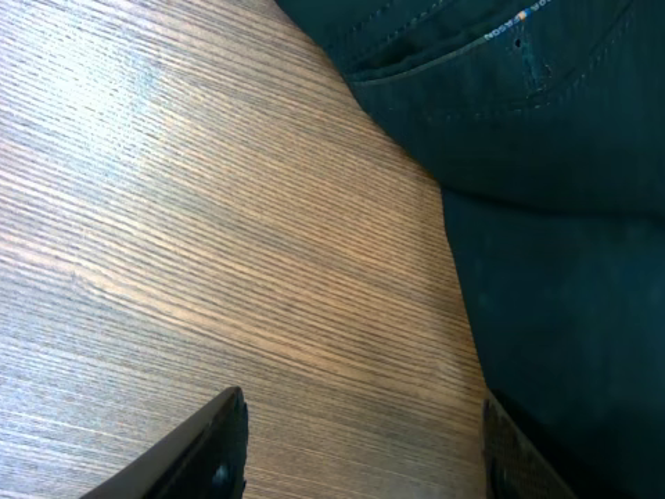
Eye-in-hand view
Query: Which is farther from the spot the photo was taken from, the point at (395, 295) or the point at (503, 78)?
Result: point at (395, 295)
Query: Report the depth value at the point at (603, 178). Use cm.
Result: 15.2
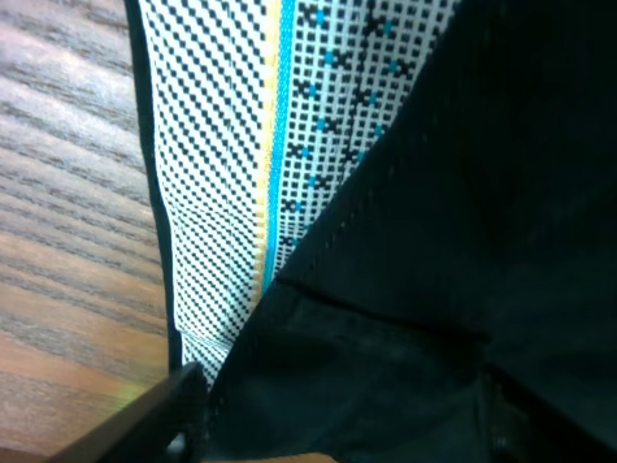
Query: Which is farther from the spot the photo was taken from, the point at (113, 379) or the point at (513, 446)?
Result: point at (113, 379)
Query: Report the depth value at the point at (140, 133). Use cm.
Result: 7.5
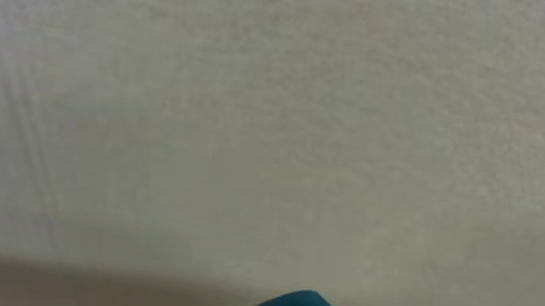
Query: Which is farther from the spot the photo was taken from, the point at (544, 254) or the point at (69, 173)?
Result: point at (69, 173)
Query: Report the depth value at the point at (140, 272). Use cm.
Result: 26.4
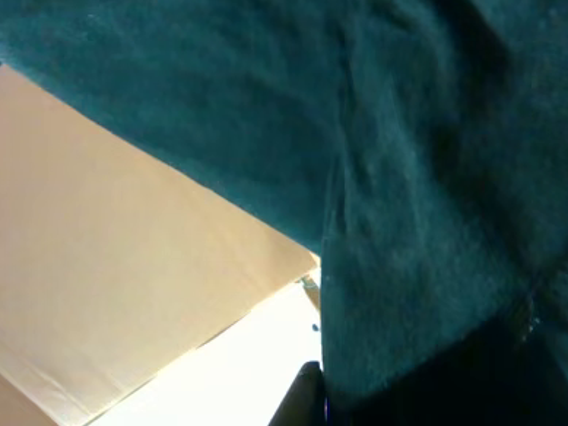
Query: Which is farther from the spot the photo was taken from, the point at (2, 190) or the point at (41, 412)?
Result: point at (41, 412)
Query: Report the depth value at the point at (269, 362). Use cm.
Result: 242.9
